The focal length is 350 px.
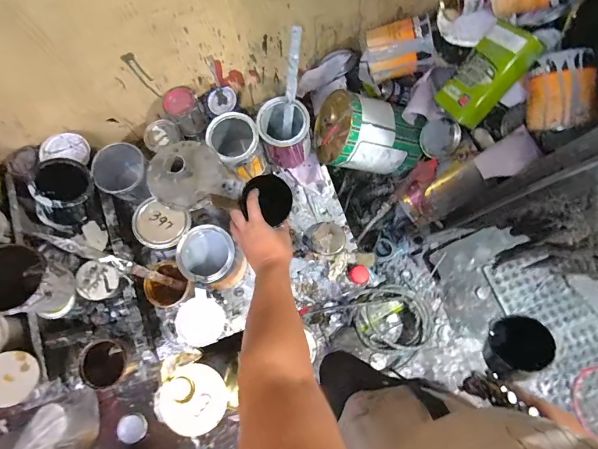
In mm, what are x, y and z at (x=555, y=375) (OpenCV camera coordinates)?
(953, 559, 1297)

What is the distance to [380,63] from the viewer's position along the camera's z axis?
2.525ft

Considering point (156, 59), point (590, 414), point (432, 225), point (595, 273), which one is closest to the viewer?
point (595, 273)

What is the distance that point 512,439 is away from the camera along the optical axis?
0.304 metres

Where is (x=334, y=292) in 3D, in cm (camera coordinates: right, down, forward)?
(8.0, 15.4, 78.9)

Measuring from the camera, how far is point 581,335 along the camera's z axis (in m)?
1.331

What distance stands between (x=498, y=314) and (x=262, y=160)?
43.57 inches

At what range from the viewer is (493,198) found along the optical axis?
769mm

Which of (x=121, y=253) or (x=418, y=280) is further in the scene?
(x=418, y=280)

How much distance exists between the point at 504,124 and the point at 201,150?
624 millimetres

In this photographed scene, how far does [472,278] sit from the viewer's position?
1355 mm

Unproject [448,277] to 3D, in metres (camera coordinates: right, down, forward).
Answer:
(0.576, 0.202, 1.345)

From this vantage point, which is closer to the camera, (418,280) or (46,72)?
(46,72)

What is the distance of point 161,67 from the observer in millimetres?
683

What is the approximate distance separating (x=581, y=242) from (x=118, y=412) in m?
1.452

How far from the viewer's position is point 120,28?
578 mm

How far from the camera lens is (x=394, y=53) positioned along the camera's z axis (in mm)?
748

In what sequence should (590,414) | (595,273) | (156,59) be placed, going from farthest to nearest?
1. (590,414)
2. (156,59)
3. (595,273)

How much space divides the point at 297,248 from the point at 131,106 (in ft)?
1.567

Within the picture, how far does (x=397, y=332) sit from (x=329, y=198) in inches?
29.58

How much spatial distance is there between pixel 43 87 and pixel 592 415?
6.280ft

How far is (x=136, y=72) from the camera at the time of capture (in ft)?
2.215

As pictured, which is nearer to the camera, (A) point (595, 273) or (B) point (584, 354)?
(A) point (595, 273)
